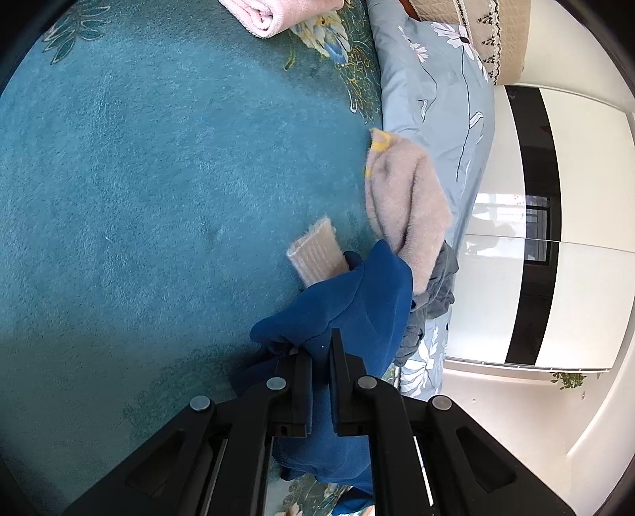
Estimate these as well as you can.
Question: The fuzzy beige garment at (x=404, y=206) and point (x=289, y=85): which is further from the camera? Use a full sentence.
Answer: Depth comparison of the fuzzy beige garment at (x=404, y=206) and point (x=289, y=85): the farther is the fuzzy beige garment at (x=404, y=206).

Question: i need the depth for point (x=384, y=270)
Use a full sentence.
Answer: The distance between the lens and point (x=384, y=270) is 0.196 m.

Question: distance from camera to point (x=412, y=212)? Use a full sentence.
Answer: Judging by eye, point (x=412, y=212) is 0.328 m from the camera.

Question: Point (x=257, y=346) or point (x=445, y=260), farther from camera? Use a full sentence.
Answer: In this photo, of point (x=257, y=346) and point (x=445, y=260), the more distant one is point (x=445, y=260).

